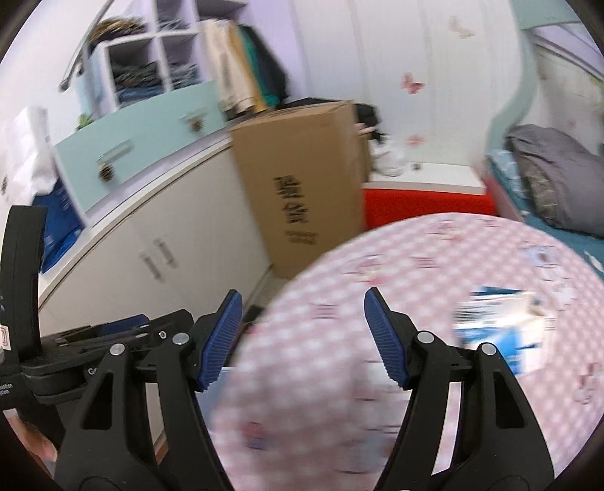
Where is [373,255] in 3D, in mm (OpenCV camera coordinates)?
(91, 30, 295)

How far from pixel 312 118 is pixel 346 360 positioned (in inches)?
26.88

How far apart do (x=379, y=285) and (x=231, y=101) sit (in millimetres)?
983

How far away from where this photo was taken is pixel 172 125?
692 mm

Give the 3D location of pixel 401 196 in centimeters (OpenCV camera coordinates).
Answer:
(49.0, -18.2, 109.2)

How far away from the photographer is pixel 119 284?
0.494m

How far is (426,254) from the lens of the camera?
0.896ft

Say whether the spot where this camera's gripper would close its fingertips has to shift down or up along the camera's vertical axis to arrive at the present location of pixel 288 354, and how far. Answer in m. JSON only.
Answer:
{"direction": "down", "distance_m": 0.082}

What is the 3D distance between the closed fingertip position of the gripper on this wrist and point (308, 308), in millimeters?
128

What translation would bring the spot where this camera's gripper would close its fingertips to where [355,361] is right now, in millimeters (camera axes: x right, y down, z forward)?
(46, 82, 57)

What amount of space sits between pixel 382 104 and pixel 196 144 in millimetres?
1015

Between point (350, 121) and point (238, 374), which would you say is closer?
point (238, 374)

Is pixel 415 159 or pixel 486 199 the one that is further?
pixel 415 159

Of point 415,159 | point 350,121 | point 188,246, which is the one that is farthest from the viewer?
point 415,159

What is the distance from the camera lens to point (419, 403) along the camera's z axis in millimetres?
45

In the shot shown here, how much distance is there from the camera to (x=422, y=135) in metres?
1.156

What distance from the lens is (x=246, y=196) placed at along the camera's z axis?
1.015m

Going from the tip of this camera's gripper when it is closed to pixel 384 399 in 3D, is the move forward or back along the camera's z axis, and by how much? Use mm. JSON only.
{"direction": "forward", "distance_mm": 20}

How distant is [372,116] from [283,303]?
3.784ft

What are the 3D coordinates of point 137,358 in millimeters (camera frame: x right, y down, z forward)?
(-65, 49, 64)

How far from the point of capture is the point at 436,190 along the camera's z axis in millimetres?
1034

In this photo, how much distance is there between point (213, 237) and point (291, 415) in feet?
2.600

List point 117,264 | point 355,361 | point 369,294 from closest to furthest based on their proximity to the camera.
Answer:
1. point 369,294
2. point 355,361
3. point 117,264

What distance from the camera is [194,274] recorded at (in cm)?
77.5

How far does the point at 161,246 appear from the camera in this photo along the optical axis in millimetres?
635

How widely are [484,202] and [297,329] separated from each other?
1.164 meters
